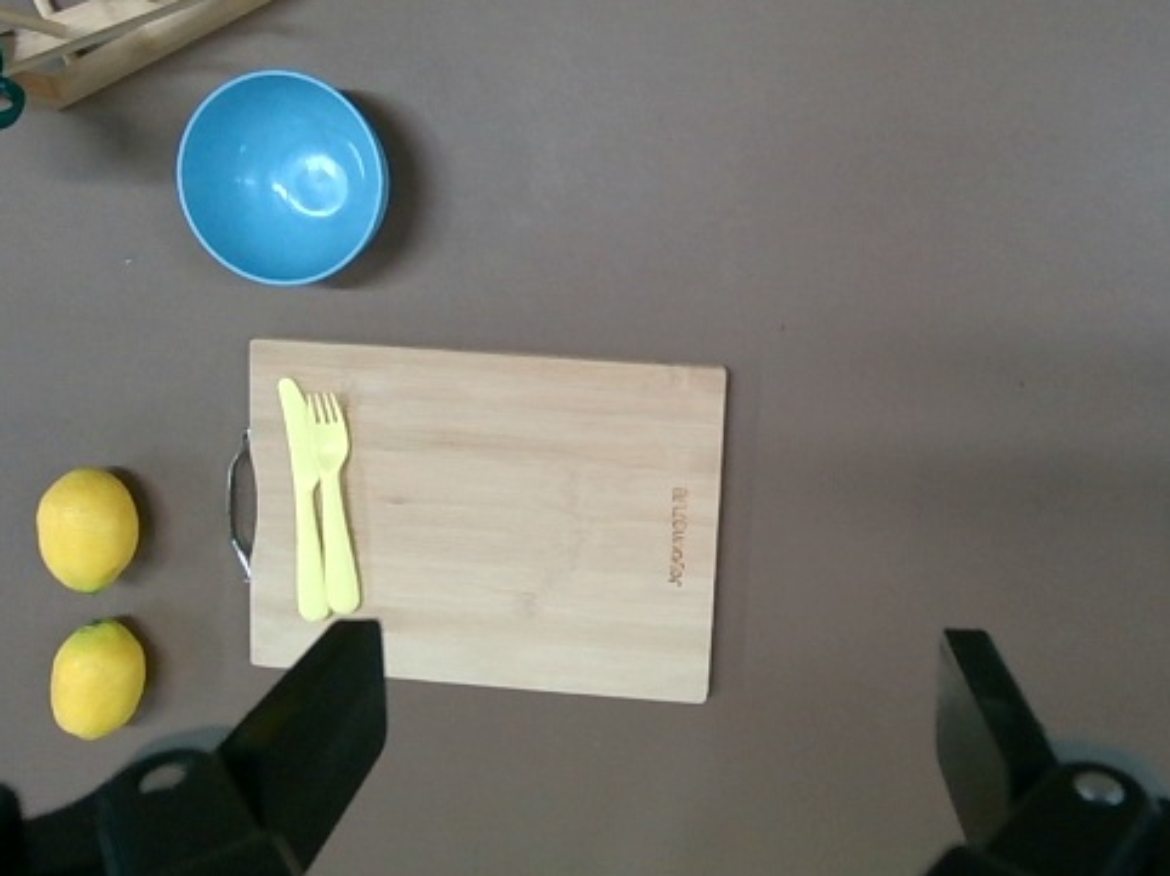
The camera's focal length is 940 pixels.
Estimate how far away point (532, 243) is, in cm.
64.1
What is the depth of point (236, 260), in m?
0.603
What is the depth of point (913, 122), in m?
0.623
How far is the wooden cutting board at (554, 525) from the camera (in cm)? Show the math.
Actual span ≈ 32.3 cm
Opposite edges: (258, 507), (716, 535)
Span in pixels = sqrt((716 - 258)^2 + (535 - 507)^2) = 459 px
Distance = focal length * actual span / span in pixels = 940 * 32.3 / 459 = 66.1 cm
